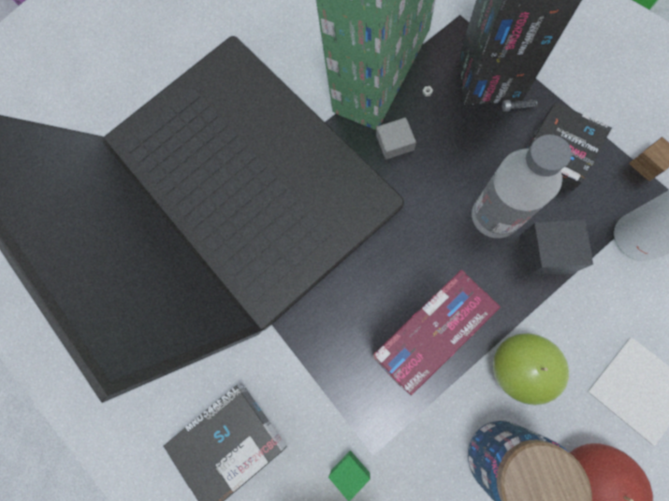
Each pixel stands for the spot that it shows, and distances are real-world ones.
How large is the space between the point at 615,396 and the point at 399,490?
22.9cm

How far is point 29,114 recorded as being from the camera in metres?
0.580

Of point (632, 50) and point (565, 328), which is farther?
point (632, 50)

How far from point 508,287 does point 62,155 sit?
490mm

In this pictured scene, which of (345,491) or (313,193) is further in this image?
(313,193)

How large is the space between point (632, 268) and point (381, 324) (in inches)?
10.61

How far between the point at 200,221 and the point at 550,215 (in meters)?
0.393

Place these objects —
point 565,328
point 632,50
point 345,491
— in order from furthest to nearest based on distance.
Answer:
point 632,50 > point 565,328 > point 345,491

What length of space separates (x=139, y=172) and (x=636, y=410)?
590 mm

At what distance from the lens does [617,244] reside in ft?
1.568

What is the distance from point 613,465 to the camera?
1.253ft

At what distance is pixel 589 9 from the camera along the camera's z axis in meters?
0.553

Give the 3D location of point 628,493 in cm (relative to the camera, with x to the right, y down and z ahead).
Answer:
(23.8, 19.7, 37.1)

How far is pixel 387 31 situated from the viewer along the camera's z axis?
15.42 inches

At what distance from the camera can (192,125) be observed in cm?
54.2

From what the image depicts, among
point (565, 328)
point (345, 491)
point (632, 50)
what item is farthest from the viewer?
point (632, 50)

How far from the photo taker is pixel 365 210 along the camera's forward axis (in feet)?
1.640

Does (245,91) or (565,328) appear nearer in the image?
(565,328)

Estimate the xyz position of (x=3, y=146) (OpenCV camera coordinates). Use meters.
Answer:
(-0.307, -0.097, 0.406)

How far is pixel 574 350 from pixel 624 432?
0.084m

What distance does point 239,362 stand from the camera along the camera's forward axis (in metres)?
0.483

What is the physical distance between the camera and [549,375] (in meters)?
0.400

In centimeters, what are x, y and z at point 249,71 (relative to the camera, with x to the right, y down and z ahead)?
(-10.7, -22.6, 55.5)
